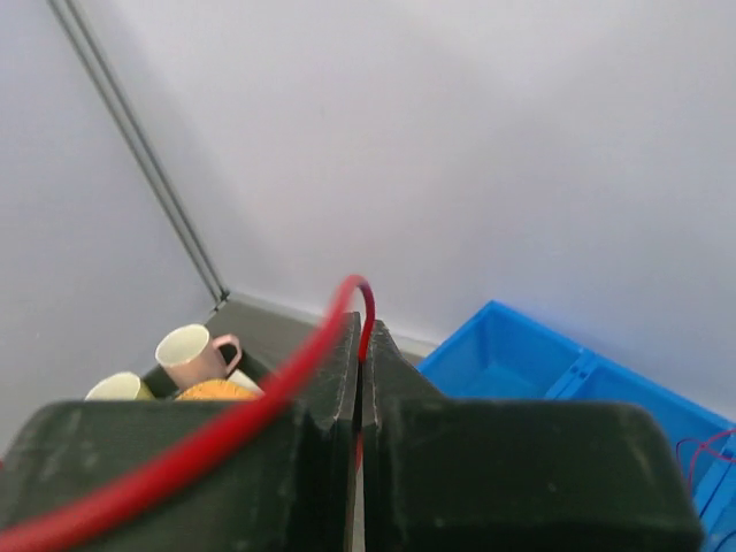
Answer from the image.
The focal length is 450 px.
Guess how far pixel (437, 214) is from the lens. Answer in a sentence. Relative to the camera, pixel (437, 214) sits at a depth of 57.3 centimetres.
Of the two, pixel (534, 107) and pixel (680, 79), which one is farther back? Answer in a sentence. Between pixel (534, 107) and pixel (680, 79), the object deeper in the scene is pixel (534, 107).
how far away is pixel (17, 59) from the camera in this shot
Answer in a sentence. Pixel (17, 59) sits 60.7 centimetres from the camera.
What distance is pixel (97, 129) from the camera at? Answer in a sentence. Pixel (97, 129) has a depth from the camera of 70.8 centimetres.
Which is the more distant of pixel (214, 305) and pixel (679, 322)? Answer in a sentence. When pixel (214, 305) and pixel (679, 322) are compared by camera distance, the farther is pixel (214, 305).
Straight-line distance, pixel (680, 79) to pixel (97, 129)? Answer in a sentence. The direct distance between pixel (680, 79) and pixel (97, 129) works out to 77.1 centimetres.
